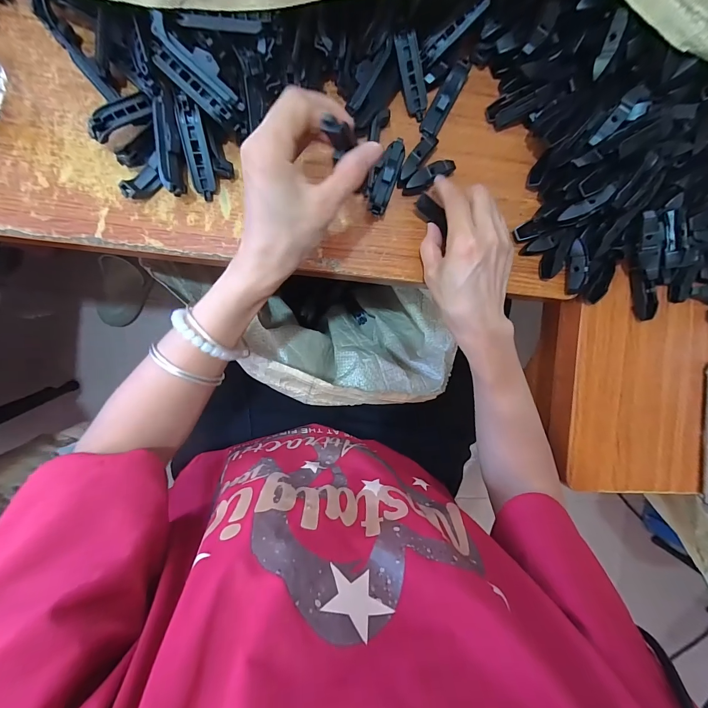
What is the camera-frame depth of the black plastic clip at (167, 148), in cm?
27.1
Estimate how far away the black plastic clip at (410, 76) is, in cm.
29.7
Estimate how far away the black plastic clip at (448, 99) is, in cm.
31.1
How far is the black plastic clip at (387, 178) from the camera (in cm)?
30.8
